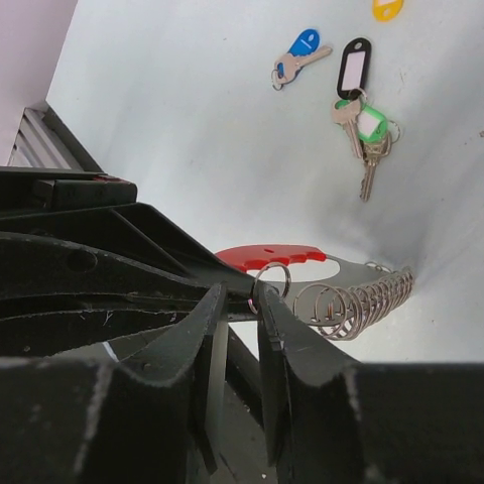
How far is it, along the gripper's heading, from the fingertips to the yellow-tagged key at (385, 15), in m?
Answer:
0.231 m
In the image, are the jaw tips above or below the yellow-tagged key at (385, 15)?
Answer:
below
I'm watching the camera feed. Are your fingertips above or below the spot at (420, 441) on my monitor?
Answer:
above
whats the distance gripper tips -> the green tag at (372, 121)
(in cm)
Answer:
20.1 cm
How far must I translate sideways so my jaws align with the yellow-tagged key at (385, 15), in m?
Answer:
right by 0.104 m
